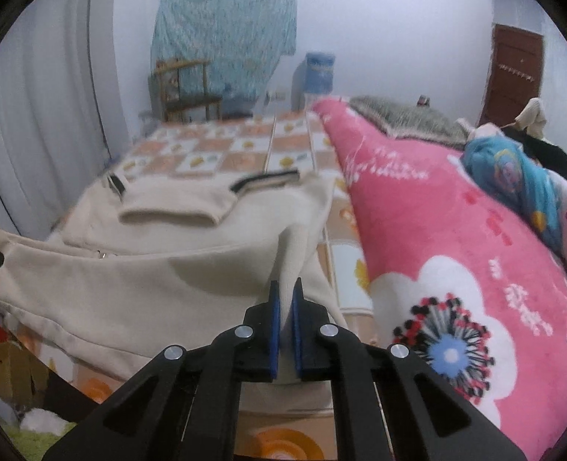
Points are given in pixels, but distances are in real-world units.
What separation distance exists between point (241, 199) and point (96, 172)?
1.809 m

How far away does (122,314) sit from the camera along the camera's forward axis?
0.149 m

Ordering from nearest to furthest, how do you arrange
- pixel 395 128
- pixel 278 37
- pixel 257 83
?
pixel 395 128 → pixel 278 37 → pixel 257 83

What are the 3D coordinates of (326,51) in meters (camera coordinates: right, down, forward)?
(0.369, -1.557, 1.505)

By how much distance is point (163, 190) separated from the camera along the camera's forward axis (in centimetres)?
32.3

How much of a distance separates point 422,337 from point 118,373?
0.878 feet

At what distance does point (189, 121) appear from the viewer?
5.996ft

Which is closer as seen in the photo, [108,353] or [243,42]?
[108,353]

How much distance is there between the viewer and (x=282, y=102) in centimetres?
190.2

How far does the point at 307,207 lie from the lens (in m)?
0.315

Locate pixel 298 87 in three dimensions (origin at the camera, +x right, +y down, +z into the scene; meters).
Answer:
(0.135, -1.308, 1.801)

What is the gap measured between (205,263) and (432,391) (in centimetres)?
14.4

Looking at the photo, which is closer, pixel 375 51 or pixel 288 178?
pixel 288 178

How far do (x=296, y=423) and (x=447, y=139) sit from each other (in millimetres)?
891

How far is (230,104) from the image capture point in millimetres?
1849

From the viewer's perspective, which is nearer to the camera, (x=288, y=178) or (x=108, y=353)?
(x=108, y=353)

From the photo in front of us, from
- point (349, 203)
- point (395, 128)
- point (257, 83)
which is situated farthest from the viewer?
point (257, 83)

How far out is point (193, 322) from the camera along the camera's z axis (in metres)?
0.145

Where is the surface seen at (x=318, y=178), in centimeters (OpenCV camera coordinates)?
(5.8, -8.6, 36.6)

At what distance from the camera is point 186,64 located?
1.309 m

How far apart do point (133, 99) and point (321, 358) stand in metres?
2.181

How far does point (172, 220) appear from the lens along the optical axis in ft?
0.995
